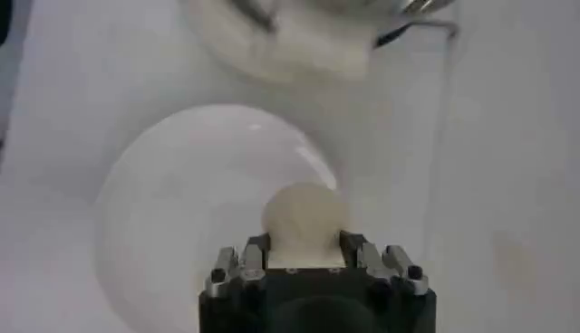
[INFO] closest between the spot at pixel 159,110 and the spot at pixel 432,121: spot at pixel 159,110
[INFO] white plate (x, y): 173,208
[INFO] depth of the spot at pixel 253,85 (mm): 403
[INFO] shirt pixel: not in the image
